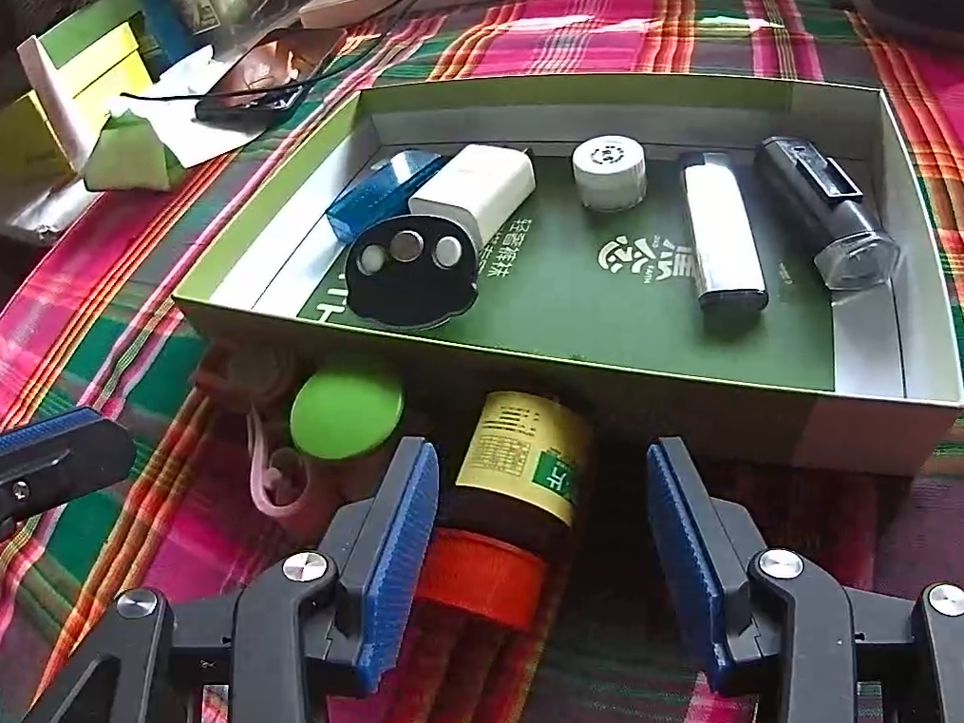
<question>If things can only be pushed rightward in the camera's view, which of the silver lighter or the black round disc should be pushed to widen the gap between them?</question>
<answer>The silver lighter</answer>
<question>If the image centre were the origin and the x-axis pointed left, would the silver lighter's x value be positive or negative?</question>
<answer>Negative</answer>
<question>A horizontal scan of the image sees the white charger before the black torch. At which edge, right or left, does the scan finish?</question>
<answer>Right</answer>
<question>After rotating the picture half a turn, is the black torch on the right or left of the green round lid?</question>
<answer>Left</answer>
